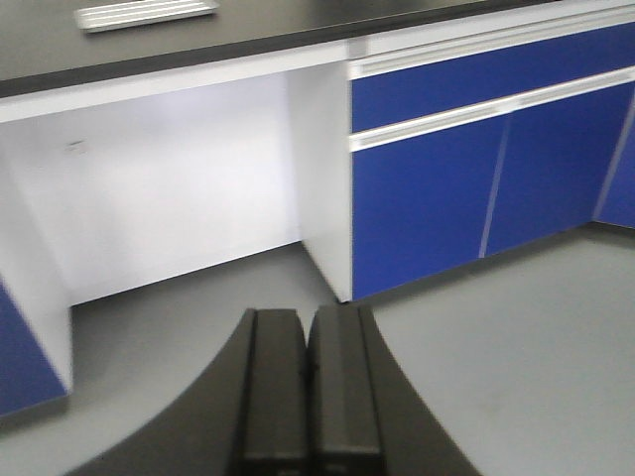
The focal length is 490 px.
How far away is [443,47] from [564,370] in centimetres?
77.1

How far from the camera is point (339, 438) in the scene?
7.3 cm

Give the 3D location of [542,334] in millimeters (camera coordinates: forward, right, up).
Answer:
(1207, 569, -288)

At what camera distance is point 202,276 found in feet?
4.744

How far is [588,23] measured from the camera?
1.007 meters

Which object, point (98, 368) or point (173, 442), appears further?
point (98, 368)

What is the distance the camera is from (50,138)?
1056 millimetres

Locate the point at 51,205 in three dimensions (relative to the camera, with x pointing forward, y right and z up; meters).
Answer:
(1.138, -0.593, 0.025)

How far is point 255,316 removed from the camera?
11.1 centimetres

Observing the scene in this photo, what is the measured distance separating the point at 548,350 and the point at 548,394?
0.121 metres

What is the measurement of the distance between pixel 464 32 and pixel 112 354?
1097mm

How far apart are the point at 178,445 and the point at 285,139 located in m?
1.231

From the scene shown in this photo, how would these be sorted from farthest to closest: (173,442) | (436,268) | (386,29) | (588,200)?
(588,200), (436,268), (386,29), (173,442)

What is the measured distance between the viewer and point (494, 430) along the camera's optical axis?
40.44 inches

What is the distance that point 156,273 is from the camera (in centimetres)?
136.2

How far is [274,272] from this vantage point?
1433mm

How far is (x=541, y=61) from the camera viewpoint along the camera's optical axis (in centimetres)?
101.7

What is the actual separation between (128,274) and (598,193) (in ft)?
4.270

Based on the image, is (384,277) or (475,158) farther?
(384,277)

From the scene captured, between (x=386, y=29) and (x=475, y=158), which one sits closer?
(x=386, y=29)

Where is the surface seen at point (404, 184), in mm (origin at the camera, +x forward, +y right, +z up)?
(1064, 208, 69)

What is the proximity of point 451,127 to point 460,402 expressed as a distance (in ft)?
1.963

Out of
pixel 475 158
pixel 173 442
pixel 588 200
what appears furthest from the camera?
pixel 588 200
